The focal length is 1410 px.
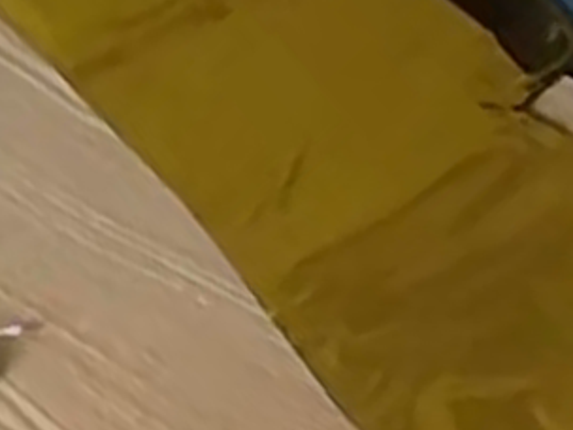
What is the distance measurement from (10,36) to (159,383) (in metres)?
0.169

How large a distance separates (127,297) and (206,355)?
35 mm

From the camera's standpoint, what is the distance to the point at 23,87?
0.528 meters

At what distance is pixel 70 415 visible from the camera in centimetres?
44.1

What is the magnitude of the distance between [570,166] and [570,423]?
0.103 metres

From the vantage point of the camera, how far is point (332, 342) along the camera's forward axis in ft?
1.486

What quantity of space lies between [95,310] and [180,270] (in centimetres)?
3.1

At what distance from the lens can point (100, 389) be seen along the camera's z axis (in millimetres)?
448

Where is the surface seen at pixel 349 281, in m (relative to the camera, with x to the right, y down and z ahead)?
(0.021, 0.023, 0.477)

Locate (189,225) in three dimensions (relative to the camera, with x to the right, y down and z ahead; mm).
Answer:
(-33, 3, 485)

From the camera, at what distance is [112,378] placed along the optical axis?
0.450 meters

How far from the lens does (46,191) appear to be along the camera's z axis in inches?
19.58

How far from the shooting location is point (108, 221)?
1.601 ft

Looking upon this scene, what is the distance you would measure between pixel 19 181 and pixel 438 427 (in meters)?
0.172

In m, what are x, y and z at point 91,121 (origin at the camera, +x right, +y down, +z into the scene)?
(-0.070, -0.034, 0.515)

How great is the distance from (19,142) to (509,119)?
6.99 inches

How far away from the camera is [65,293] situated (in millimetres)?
470

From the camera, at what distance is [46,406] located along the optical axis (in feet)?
1.455
